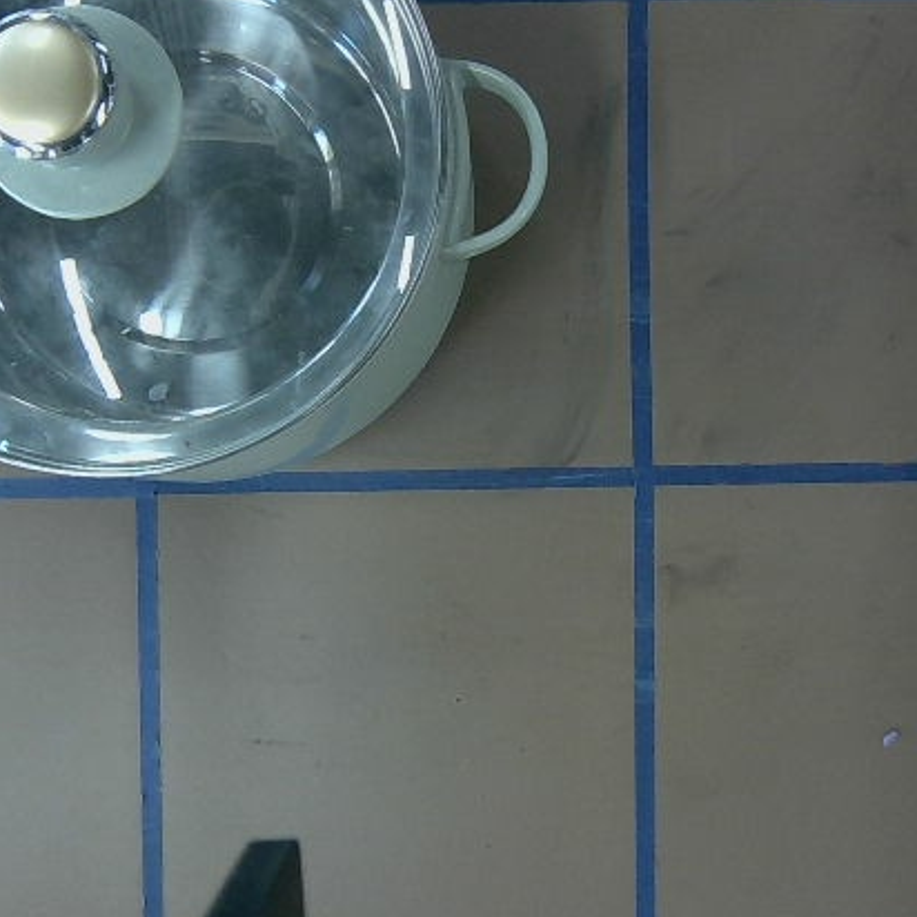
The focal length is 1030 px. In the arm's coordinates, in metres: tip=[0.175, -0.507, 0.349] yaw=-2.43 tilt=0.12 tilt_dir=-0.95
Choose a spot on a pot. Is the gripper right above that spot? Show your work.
Pot: pixel (143, 185)
Going straight down, the gripper lands at: (553, 613)
Error right in the image ≈ -0.135 m
Error up in the image ≈ 0.161 m
Image right, in the arm's axes = (cos(yaw), sin(yaw)) = (cos(-2.43), sin(-2.43)) = (-0.757, -0.653)
Image up, in the arm's axes = (-sin(yaw), cos(yaw)) = (0.653, -0.757)
Move = error right * image right + error up * image up = -0.135 * (-0.757, -0.653) + 0.161 * (0.653, -0.757) = (0.207, -0.034) m
Target = tip + move = (0.175, -0.507) + (0.207, -0.034) = (0.382, -0.541) m
Length of the move = sqrt(0.207^2 + (-0.034)^2) = 0.210 m
Lined up (within 0.02 m)? 0.210 >= 0.02, so no
